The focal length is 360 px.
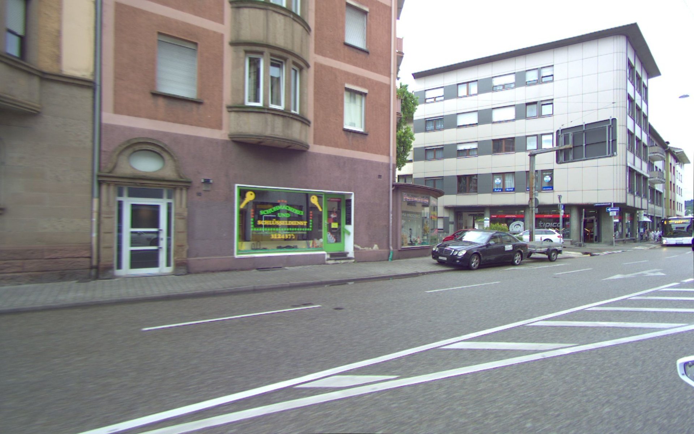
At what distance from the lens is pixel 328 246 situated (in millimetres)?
14051

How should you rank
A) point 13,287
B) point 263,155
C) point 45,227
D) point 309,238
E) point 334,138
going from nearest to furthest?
1. point 13,287
2. point 45,227
3. point 263,155
4. point 334,138
5. point 309,238

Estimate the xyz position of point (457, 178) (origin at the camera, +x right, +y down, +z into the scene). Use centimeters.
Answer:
(1235, -448, 4074)

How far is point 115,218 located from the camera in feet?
32.3

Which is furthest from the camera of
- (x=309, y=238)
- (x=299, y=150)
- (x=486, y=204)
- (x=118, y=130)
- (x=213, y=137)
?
(x=486, y=204)

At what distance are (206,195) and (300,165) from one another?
3.39 metres

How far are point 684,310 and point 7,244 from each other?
14133 mm

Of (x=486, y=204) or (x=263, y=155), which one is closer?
(x=263, y=155)

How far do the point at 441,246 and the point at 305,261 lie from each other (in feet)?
18.0

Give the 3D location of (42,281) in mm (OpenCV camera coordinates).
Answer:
(-7376, 1419, 8559)

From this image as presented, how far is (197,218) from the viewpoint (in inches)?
424

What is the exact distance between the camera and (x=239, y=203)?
37.9 feet

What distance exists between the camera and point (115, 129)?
9.57 m

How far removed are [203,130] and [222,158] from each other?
962 millimetres

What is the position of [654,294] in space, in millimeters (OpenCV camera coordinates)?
(6457, 1530, 7530)

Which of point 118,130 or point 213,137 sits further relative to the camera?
point 213,137

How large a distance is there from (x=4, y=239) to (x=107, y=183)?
2.42 m

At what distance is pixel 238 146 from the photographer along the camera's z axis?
451 inches

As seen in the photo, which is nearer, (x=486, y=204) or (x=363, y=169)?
(x=363, y=169)

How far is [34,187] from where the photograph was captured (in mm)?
8702

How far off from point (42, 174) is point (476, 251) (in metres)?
13.7

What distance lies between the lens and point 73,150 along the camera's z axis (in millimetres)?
9101

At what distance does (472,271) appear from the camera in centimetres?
1224
